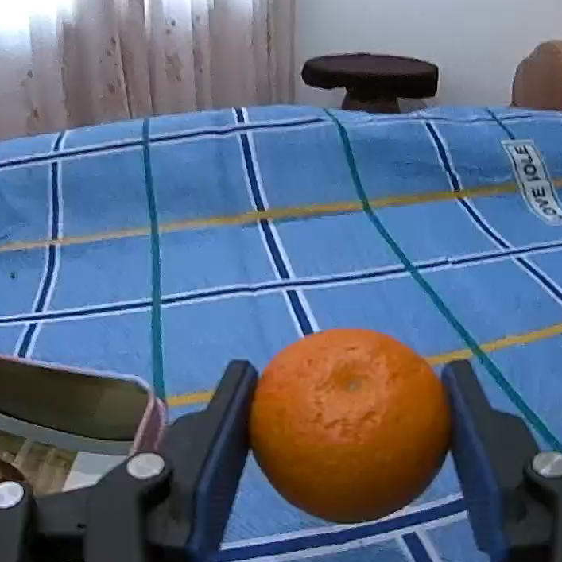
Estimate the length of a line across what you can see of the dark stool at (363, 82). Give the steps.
True span ≈ 57.8 cm
Edge pixels: (302, 77), (436, 88)
Span in pixels = sqrt((436 - 302)^2 + (88 - 77)^2) = 134 px
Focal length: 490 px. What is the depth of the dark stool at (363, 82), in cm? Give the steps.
Distance from the camera = focal length * true span / span in pixels = 490 * 57.8 / 134 = 211.4 cm
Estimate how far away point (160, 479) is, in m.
0.07
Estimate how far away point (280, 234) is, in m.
0.33
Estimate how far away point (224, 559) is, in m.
0.14
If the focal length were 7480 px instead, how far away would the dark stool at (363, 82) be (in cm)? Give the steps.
Distance from the camera = focal length * true span / span in pixels = 7480 * 57.8 / 134 = 3226.4 cm
